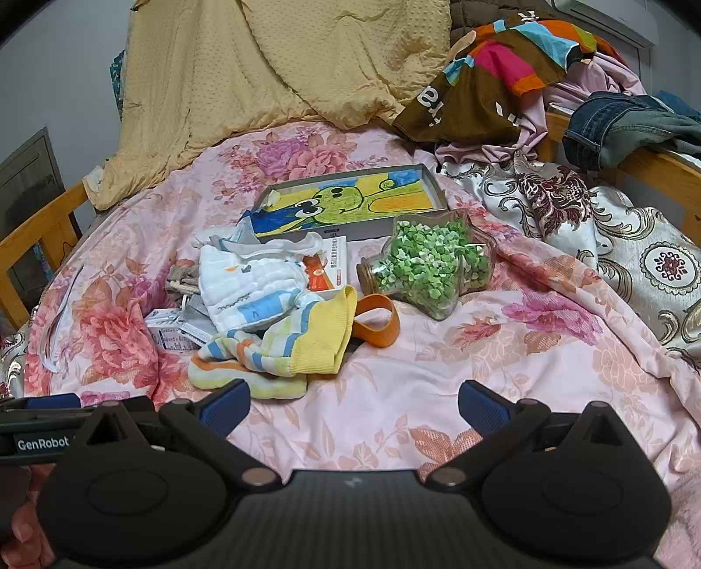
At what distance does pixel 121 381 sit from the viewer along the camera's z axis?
0.269 metres

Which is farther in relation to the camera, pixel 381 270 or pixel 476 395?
pixel 381 270

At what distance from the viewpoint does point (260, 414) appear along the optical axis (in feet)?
0.878

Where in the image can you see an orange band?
(376, 324)

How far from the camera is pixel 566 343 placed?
0.259m

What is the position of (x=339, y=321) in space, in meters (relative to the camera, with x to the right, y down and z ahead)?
(-0.014, 0.016, 0.305)

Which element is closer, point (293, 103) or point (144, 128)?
point (293, 103)

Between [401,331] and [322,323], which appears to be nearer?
[322,323]

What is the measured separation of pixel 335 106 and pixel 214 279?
623 millimetres

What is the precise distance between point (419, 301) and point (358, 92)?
2.164 ft

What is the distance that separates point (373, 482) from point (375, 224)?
0.465 metres

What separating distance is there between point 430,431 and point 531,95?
0.647m

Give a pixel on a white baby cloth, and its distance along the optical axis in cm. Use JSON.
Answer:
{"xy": [249, 285], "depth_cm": 33.4}

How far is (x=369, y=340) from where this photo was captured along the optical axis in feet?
1.067

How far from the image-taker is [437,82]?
25.33 inches

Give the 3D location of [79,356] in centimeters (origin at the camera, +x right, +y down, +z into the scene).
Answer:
(-32.6, 6.1, 27.9)

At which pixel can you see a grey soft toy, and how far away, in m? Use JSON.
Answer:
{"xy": [182, 278], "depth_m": 0.343}

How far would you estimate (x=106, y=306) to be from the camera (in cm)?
35.2

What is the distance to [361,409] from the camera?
271 mm

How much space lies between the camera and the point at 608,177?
382 mm
